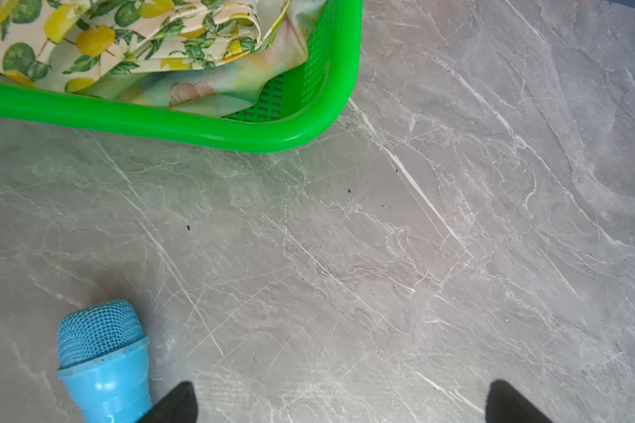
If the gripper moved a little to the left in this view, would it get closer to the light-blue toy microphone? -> Yes.
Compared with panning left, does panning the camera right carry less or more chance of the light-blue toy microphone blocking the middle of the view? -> Less.
